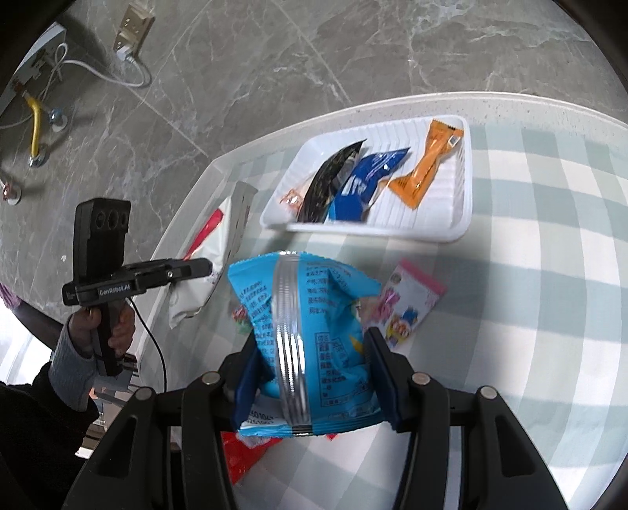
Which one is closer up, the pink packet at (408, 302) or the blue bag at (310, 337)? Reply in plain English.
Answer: Of the pink packet at (408, 302) and the blue bag at (310, 337), the one in front from the camera's view is the blue bag.
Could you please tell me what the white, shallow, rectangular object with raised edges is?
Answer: It is a tray with a few small wrapped items in it.
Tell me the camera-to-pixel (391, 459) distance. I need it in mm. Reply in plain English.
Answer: The camera is separated from pixel (391, 459) by 144 millimeters.
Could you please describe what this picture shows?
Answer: A black gripper holds a packaged item above a table with a checked cloth, where several other packets and a white tray lie, while a person at the left holds another black handheld device.
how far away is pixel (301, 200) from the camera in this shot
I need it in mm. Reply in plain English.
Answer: The distance from the camera to pixel (301, 200) is 334 millimeters.
